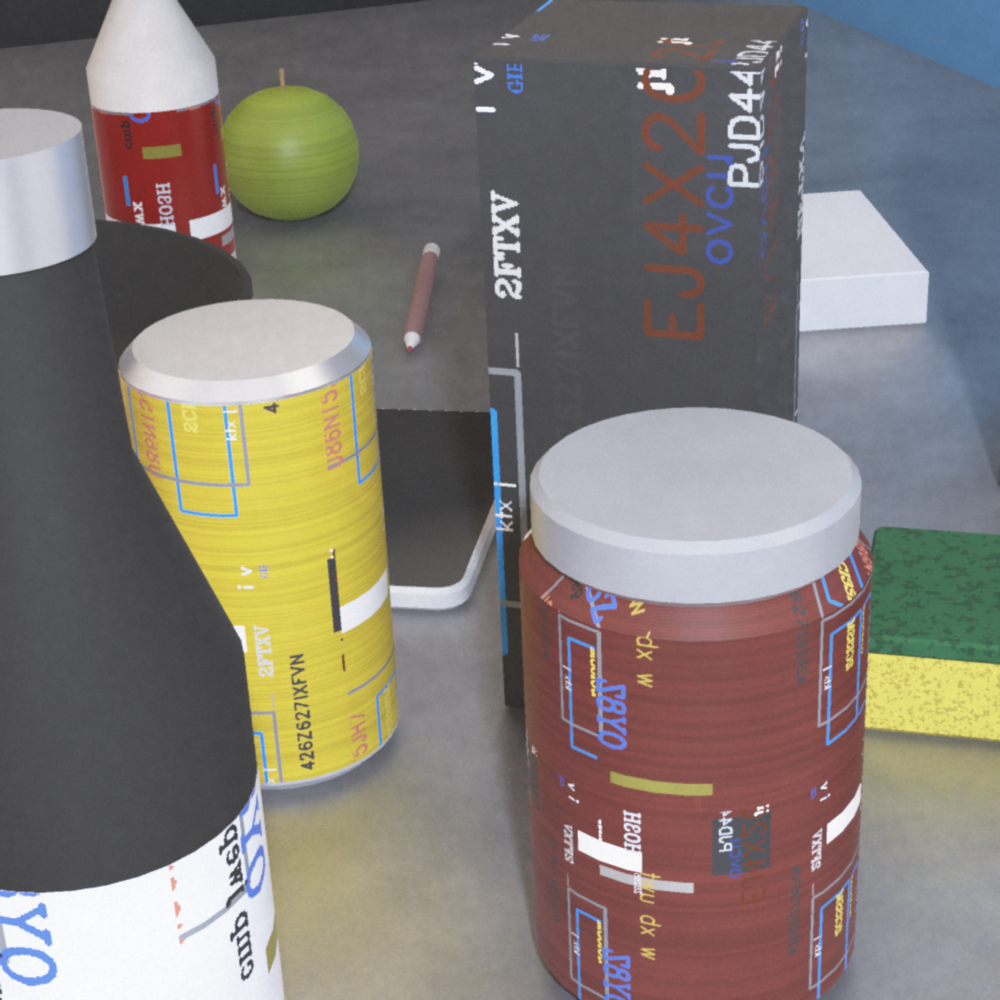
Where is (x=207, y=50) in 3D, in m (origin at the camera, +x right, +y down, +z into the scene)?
(-0.130, -0.199, 0.872)

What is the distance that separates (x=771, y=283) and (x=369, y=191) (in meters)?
0.551

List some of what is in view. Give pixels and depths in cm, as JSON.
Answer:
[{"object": "can", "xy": [279, 514], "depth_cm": 50.2}]

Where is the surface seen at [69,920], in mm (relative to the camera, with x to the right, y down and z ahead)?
(-70, 68, 319)

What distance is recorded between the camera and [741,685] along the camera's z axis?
1.313 ft

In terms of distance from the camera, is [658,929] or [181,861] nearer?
[181,861]

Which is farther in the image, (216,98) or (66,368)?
(216,98)

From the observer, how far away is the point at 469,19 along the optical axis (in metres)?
1.396

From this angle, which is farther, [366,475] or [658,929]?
[366,475]

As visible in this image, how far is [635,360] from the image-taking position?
0.514 meters

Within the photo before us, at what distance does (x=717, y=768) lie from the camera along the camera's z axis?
1.340 feet

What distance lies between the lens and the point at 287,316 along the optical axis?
1.732 feet

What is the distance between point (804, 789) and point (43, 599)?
18.3 cm

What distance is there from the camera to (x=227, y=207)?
900 mm

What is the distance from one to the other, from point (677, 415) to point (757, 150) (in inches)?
3.04

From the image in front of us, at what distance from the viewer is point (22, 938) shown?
321 millimetres

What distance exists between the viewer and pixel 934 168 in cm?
103.2

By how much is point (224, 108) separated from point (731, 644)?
0.878m
